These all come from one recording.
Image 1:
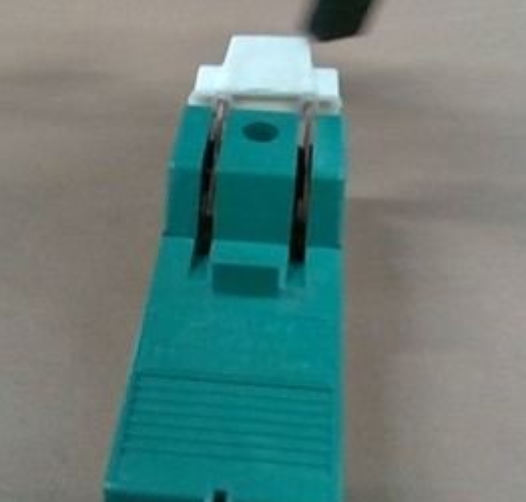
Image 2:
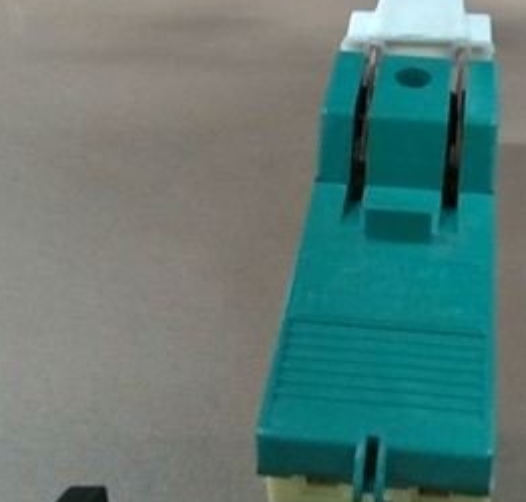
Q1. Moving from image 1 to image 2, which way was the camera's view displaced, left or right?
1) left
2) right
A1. 1

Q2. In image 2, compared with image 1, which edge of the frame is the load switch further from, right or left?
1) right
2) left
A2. 2

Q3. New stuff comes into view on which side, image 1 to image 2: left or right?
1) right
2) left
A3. 2

